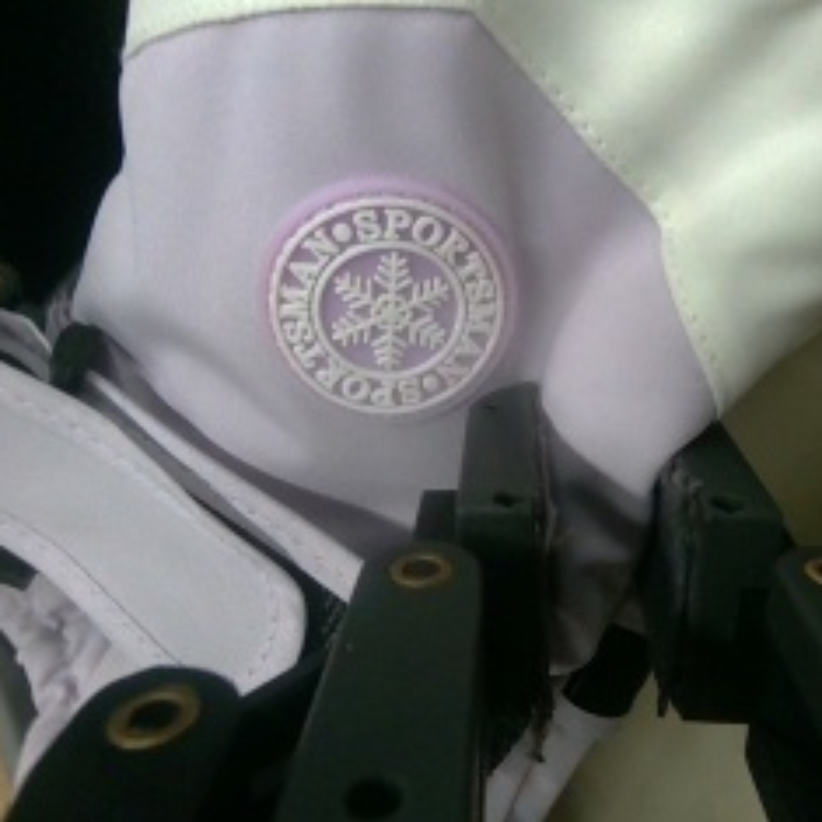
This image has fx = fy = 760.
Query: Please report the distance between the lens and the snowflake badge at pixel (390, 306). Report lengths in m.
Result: 0.092 meters
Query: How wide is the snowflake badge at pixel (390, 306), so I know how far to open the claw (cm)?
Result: 2.8 centimeters
